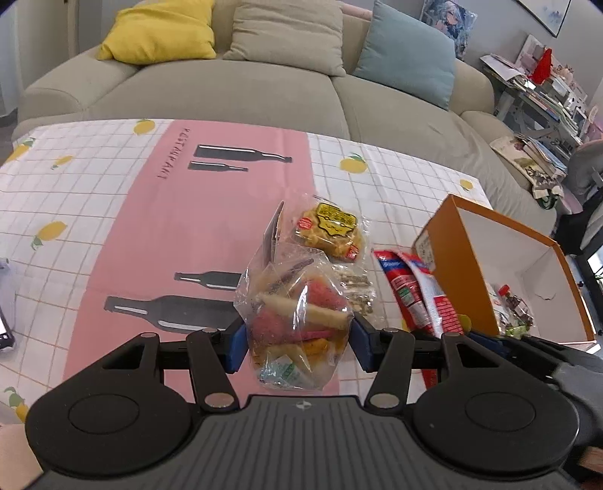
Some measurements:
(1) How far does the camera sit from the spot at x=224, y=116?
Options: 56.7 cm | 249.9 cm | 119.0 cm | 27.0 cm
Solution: 56.7 cm
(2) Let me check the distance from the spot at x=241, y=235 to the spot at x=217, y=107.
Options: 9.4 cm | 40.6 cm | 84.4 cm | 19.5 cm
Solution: 40.6 cm
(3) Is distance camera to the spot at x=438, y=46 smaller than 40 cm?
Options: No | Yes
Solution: No
